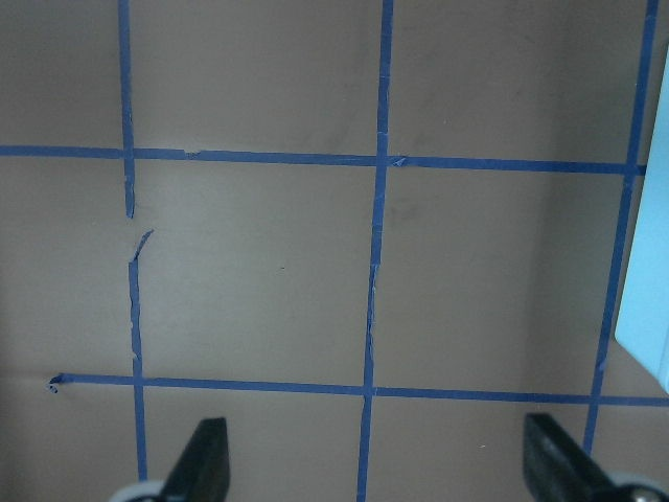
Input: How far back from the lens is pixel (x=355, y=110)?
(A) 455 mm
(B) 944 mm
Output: (A) 455 mm
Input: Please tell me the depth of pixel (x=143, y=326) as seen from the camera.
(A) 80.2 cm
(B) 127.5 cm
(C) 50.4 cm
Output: (C) 50.4 cm
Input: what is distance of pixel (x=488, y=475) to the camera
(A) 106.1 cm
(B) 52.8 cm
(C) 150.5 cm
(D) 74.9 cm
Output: (B) 52.8 cm
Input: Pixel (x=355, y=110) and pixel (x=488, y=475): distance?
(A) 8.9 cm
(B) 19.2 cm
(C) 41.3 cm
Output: (C) 41.3 cm
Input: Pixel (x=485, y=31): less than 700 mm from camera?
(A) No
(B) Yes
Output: (B) Yes
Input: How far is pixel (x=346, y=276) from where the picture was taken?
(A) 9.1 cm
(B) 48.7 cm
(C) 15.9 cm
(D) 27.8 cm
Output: (B) 48.7 cm
